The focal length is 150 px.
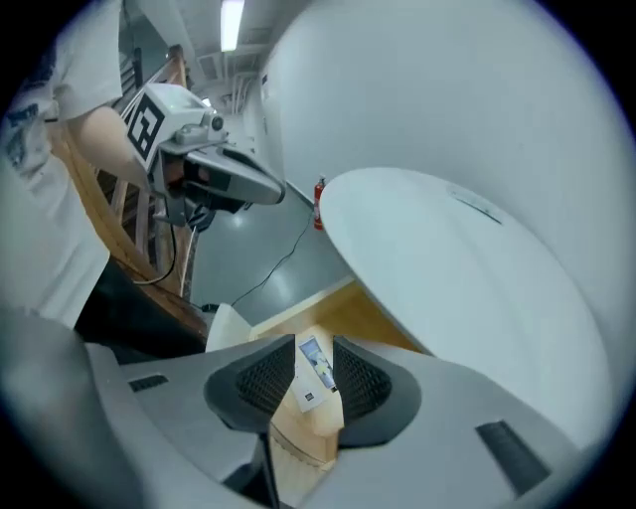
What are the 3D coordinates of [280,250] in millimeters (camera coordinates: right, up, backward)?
(-290, 104, -1234)

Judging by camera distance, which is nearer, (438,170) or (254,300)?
(438,170)

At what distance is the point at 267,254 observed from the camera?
1.203 metres

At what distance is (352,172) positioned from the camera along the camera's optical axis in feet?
0.982

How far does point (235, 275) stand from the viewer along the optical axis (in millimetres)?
1051

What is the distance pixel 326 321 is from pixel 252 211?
173.0 cm

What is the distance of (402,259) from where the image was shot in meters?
0.122

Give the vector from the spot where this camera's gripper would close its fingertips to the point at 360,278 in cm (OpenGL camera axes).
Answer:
(4.1, 4.0, -0.5)

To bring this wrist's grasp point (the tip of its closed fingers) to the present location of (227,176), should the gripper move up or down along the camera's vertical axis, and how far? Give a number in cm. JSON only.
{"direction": "up", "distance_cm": 13.2}

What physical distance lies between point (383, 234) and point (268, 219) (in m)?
1.583

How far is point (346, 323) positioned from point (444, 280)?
0.794ft

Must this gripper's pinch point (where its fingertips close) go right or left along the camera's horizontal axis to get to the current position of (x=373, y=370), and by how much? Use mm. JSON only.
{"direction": "right", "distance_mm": 36}

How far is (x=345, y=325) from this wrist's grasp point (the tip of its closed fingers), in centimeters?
23.1

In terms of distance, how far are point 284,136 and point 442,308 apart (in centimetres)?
232.8

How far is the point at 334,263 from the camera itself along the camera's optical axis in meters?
1.154

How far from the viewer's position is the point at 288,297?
0.960 metres

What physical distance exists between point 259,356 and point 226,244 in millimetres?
1466

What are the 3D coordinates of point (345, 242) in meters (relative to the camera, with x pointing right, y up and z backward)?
(0.028, 0.019, -0.138)

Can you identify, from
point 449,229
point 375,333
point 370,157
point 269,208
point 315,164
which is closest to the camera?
point 449,229

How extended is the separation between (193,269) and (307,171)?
4.830 ft

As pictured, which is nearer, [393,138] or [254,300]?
[393,138]

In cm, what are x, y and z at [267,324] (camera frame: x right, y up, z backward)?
(-7.4, -9.6, -21.8)

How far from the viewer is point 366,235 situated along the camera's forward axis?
145 millimetres

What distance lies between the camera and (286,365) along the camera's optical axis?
0.098m

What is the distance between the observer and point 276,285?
1.012m

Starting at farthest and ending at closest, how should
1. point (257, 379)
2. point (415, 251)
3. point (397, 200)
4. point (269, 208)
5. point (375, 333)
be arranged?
point (269, 208) > point (375, 333) > point (397, 200) > point (415, 251) > point (257, 379)

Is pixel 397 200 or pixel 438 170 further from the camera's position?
pixel 438 170
